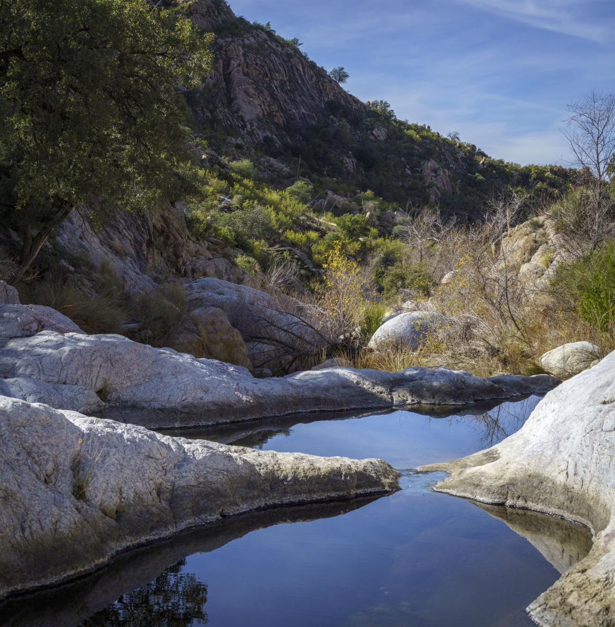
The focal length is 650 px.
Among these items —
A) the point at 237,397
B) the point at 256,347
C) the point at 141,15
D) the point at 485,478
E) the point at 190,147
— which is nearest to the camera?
the point at 485,478

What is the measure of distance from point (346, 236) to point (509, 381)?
21999 millimetres

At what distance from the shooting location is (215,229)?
21266 mm

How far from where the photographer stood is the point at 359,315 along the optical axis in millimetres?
13672

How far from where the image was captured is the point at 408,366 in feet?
37.9

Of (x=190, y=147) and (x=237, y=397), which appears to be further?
(x=190, y=147)

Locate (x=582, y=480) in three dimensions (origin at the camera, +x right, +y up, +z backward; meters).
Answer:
(2.04, -1.24, -4.84)

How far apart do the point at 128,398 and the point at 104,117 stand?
404cm

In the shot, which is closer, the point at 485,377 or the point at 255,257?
the point at 485,377

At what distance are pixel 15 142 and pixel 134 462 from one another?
6.17 m

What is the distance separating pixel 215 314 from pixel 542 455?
7.12 m

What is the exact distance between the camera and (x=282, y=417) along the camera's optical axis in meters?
8.43

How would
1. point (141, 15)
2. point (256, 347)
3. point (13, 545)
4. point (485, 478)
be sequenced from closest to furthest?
point (13, 545) < point (485, 478) < point (141, 15) < point (256, 347)

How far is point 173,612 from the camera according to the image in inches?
143

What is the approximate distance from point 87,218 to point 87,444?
23.3 feet

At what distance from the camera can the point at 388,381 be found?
9.68m

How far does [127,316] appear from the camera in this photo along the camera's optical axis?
1153 cm

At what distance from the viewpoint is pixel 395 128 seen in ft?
193

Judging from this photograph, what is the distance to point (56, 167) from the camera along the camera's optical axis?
884cm

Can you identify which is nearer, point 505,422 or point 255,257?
point 505,422

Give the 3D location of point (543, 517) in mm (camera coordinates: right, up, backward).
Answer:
(1797, -1554, -4965)

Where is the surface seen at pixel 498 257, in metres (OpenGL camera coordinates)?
(4.35, 1.26, -14.81)

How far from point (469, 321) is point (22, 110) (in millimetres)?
8222
